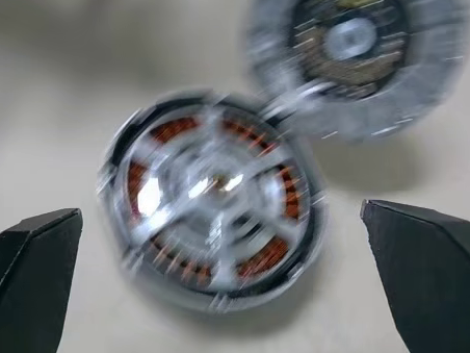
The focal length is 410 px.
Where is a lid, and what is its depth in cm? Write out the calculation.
Position in the image: (356, 33)
Opposite edges: (249, 18), (465, 46)
Apparent span = √((465 − 249)² + (46 − 18)²) = 218 px
True span ≈ 8.6 cm
Distance from the camera = focal length × true span ÷ apparent span = 410 × 8.6 ÷ 218 = 16.2 cm
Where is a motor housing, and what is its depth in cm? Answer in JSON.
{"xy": [148, 235], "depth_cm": 16.3}
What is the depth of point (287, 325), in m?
0.18
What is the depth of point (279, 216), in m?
0.17
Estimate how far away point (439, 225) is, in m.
0.08
